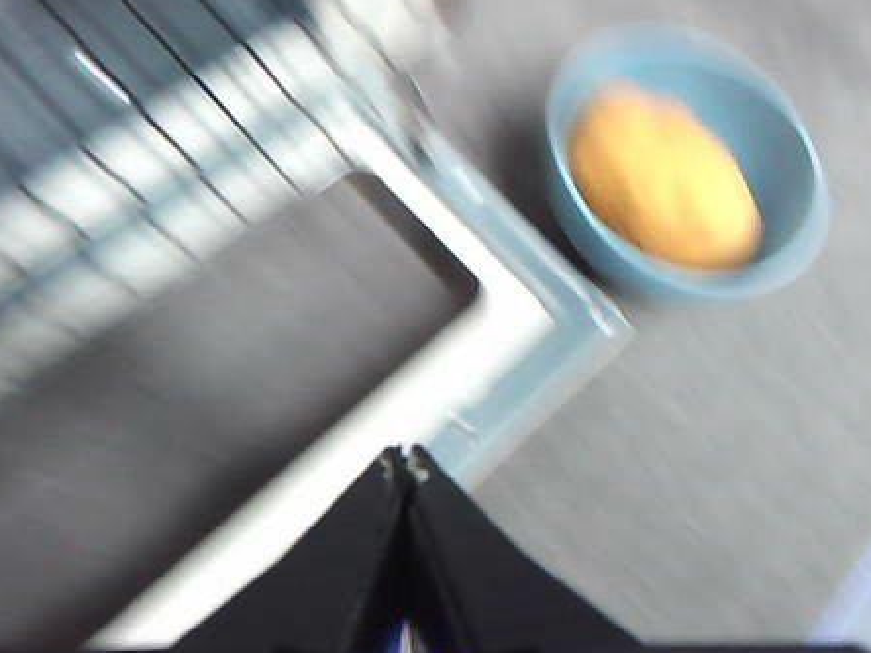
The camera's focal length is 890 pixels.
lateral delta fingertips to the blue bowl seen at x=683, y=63 right 0.128 m
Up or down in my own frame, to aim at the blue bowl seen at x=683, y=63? up
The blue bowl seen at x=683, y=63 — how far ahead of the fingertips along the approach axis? approx. 0.318 m
